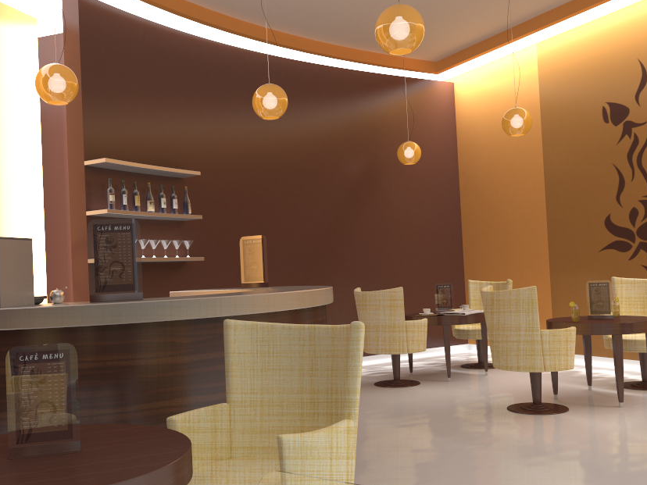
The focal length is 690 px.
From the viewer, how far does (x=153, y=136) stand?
6.84 m

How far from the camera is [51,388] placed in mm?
2094

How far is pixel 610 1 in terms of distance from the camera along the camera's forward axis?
24.3 feet

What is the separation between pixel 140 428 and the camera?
94.4 inches

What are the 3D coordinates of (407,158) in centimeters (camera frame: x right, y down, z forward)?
(103, -104, 862)

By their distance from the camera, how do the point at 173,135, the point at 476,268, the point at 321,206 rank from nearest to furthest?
the point at 173,135 → the point at 321,206 → the point at 476,268

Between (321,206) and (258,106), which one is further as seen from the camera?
(321,206)

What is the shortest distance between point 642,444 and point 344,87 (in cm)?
579

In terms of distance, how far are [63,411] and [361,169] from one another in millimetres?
7171

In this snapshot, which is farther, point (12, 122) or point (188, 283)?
point (188, 283)

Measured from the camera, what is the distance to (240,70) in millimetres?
7878

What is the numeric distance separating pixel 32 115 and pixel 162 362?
422cm

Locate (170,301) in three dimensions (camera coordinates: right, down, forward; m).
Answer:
(-0.73, 0.28, 3.28)

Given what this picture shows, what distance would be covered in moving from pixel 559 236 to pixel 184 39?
4875mm

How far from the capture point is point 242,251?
18.2 ft

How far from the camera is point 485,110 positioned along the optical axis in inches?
371

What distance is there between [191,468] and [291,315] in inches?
70.9

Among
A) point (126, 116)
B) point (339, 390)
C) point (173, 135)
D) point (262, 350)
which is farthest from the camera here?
point (173, 135)

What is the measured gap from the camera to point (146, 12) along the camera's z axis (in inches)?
271

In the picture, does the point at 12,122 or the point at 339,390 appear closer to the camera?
the point at 339,390

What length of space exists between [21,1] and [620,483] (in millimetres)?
6286

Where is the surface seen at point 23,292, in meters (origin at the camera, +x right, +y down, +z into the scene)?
(-1.50, 0.25, 3.40)

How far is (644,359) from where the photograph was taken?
6.52 m
